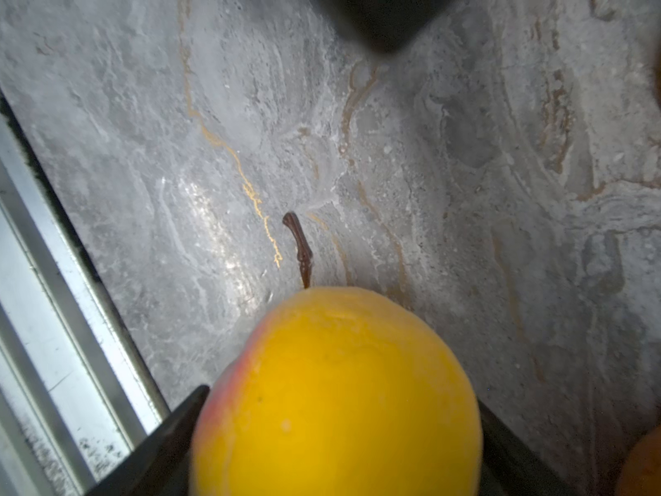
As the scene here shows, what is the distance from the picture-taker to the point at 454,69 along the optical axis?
0.120 m

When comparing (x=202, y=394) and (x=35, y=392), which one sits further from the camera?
(x=35, y=392)

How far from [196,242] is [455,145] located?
121 millimetres

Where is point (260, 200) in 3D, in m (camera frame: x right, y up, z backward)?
(-0.031, 0.020, -0.122)

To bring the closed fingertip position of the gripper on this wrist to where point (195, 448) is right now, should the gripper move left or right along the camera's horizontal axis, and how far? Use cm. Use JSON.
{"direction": "left", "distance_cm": 3.2}

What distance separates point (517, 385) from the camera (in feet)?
0.408

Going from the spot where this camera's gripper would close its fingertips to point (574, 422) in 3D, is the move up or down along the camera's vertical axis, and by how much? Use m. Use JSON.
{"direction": "down", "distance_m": 0.024}

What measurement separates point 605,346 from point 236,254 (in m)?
0.168

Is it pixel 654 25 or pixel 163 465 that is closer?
pixel 163 465

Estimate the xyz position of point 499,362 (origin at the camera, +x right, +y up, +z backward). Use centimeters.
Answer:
(7.5, -4.7, -12.4)

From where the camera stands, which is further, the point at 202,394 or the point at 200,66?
the point at 200,66

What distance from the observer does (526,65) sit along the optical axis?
0.119m

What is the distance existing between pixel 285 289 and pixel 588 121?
0.150 meters

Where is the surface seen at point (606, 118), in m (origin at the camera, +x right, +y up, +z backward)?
(0.121, 0.053, -0.120)

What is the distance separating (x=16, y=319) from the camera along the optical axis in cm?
12.5

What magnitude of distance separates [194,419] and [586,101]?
188 mm

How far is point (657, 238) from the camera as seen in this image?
12.2 cm

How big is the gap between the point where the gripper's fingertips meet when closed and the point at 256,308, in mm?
50

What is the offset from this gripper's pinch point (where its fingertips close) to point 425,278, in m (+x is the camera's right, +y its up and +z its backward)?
(0.041, 0.037, -0.027)

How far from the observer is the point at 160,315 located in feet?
0.409

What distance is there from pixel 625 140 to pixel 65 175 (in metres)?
0.248

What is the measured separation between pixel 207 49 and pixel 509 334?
0.177m

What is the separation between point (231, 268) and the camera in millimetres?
123

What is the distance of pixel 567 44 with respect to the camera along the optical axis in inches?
4.68

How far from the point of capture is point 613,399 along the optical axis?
12.4 centimetres
